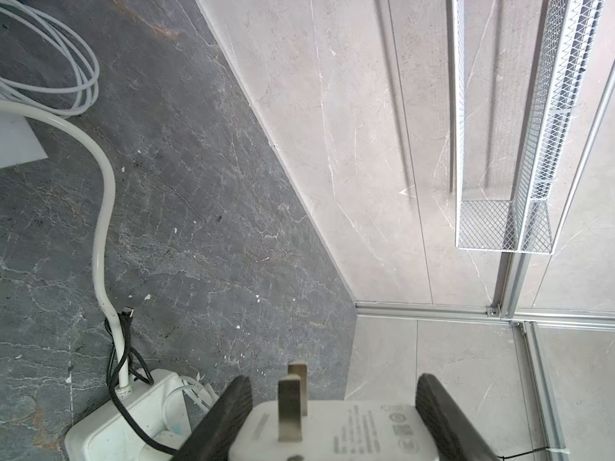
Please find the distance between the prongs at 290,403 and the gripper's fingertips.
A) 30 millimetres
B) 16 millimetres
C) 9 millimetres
A)
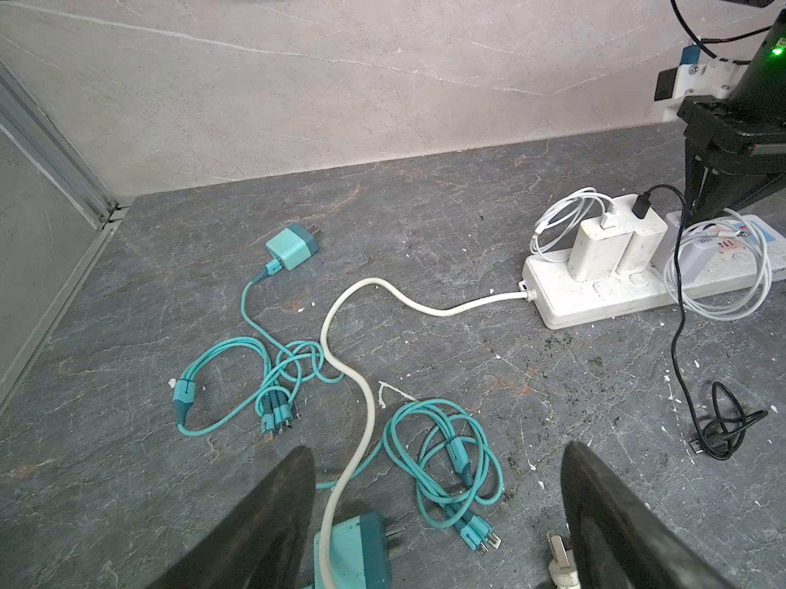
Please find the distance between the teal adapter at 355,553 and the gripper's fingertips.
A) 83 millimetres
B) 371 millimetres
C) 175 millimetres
C)
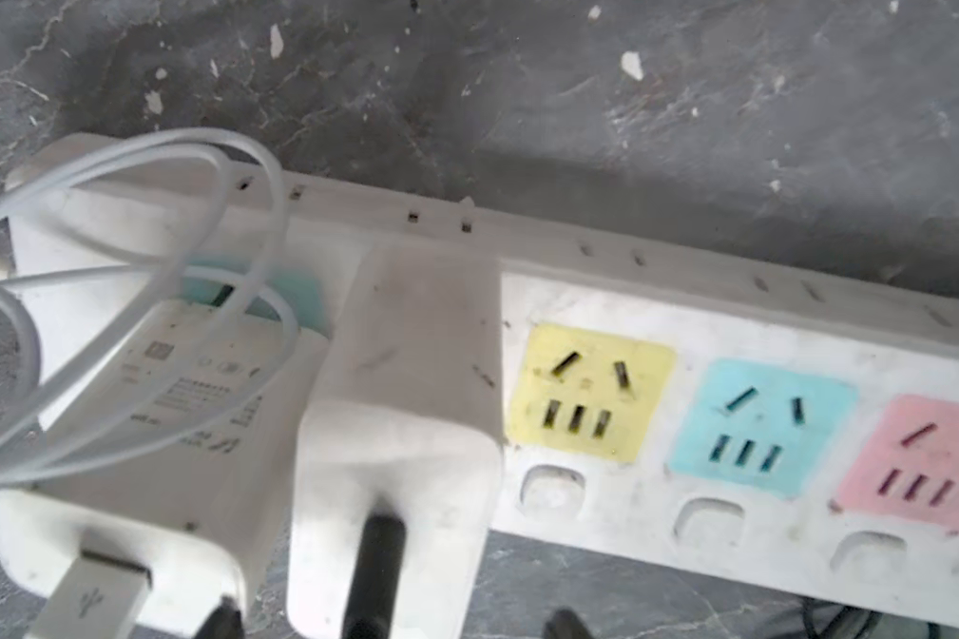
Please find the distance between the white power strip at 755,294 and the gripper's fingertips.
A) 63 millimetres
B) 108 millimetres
B)
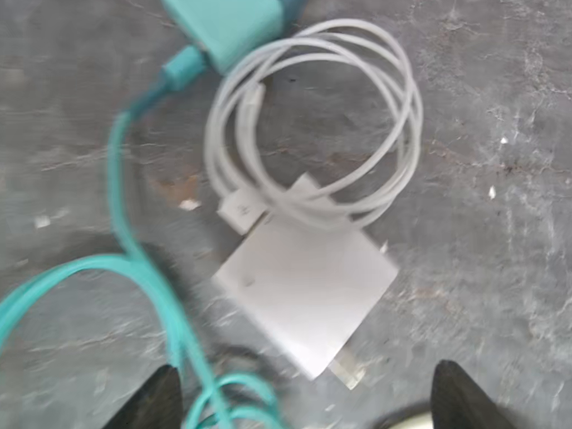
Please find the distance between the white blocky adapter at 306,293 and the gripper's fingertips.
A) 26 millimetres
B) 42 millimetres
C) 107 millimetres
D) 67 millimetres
B)
